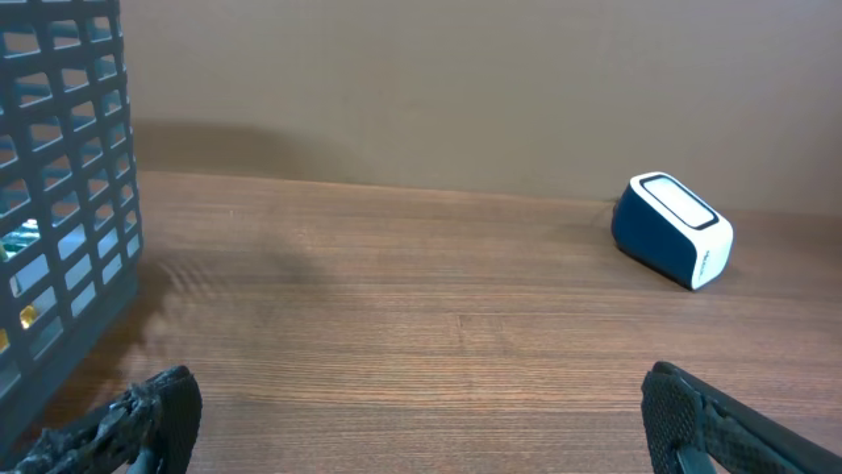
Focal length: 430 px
How far should you strafe to line up with the grey basket located at (71,237)?
1. 22.1cm to the right
2. 22.1cm to the left
-> 2
depth from camera for the grey basket located at (71,237)
1. 14.5cm
2. 26.7cm
3. 7.8cm
4. 4.2cm
-> 2
